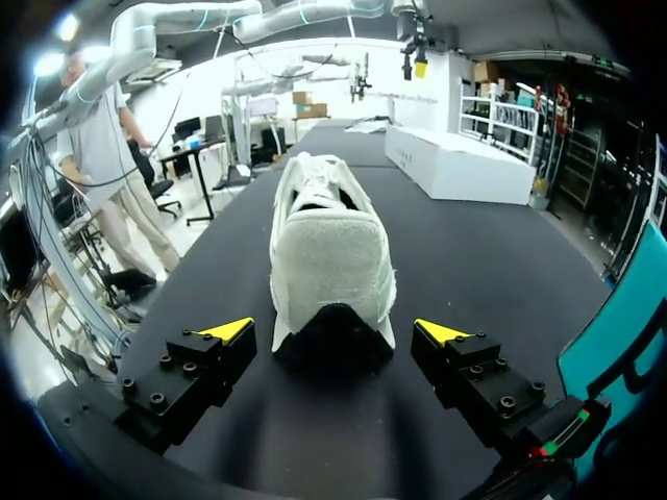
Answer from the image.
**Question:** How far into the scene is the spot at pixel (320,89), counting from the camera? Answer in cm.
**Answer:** Roughly 322.4 centimetres from the viewpoint.

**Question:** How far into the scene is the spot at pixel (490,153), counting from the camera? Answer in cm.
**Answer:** Roughly 36.4 centimetres from the viewpoint.

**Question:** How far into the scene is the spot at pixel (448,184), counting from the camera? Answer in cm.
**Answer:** Roughly 36.4 centimetres from the viewpoint.

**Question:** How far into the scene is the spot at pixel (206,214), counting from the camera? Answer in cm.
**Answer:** Roughly 209.5 centimetres from the viewpoint.

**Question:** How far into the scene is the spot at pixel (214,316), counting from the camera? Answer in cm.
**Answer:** Roughly 18.2 centimetres from the viewpoint.

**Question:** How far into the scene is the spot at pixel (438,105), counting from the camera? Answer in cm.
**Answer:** Roughly 333.2 centimetres from the viewpoint.

